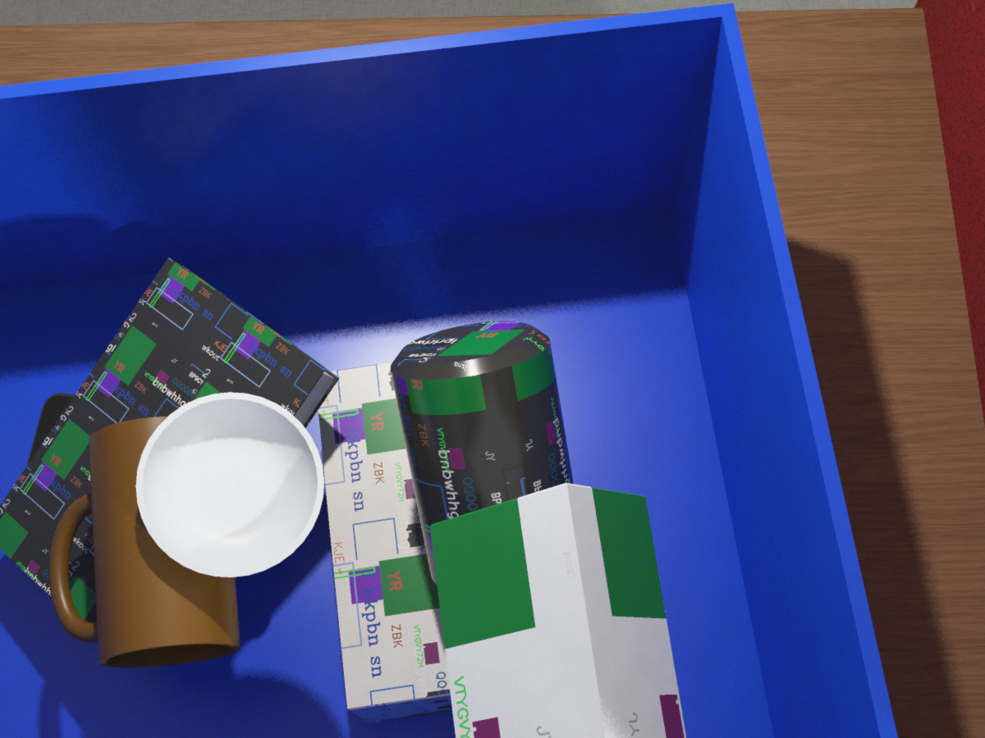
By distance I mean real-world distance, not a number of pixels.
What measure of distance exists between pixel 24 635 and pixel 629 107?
454 mm

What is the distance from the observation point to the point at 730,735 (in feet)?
2.698

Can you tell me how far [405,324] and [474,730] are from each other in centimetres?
34.0

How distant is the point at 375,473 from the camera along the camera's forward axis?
803mm

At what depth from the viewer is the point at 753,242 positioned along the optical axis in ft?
2.379

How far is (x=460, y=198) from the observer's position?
878mm

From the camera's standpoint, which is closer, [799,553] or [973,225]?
[799,553]

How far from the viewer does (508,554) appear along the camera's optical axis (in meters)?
0.626

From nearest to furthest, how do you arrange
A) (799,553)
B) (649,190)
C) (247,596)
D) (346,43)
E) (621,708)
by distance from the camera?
(621,708) → (799,553) → (247,596) → (649,190) → (346,43)

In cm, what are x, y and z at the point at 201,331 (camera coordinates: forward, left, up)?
(79.6, 15.8, 2.0)

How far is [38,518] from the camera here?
804 mm

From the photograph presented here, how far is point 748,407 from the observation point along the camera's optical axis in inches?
30.80

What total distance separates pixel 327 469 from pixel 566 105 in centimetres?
23.7

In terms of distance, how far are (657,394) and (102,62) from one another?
428 mm

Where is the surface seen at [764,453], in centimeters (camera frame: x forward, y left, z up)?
(75.7, -14.0, -4.3)

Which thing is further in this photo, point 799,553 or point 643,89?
point 643,89

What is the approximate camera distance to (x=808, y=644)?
0.714 meters

